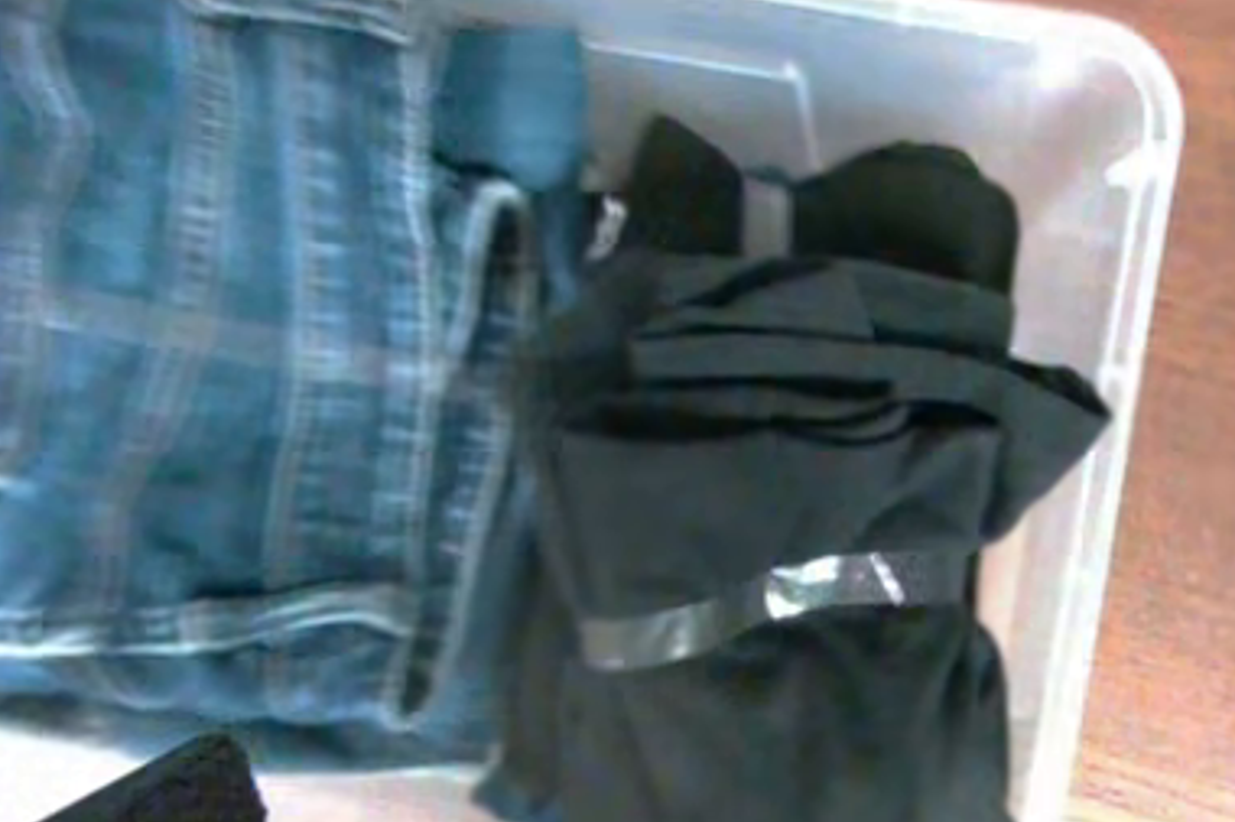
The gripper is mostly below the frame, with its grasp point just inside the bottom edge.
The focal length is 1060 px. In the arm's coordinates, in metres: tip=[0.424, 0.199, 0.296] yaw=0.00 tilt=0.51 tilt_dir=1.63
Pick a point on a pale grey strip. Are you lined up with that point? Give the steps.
Pale grey strip: pixel (788, 592)
Spot straight below the gripper: (788, 609)
Offset right in the picture ≈ 0.000 m
Offset up in the picture ≈ 0.004 m
Picture right, in the arm's axes = (cos(yaw), sin(yaw)) = (cos(0.00), sin(0.00)) = (1.000, 0.000)
Picture up, in the arm's axes = (-sin(yaw), cos(yaw)) = (0.000, 1.000)
Move = offset right * picture right + offset up * picture up = 0.000 * (1.000, 0.000) + 0.004 * (0.000, 1.000) = (0.000, 0.004) m
Goal = tip + move = (0.424, 0.199) + (0.000, 0.004) = (0.424, 0.203) m
Length of the move = sqrt(0.000^2 + 0.004^2) = 0.004 m
Lined up (within 0.02 m)? 0.004 < 0.02, so yes
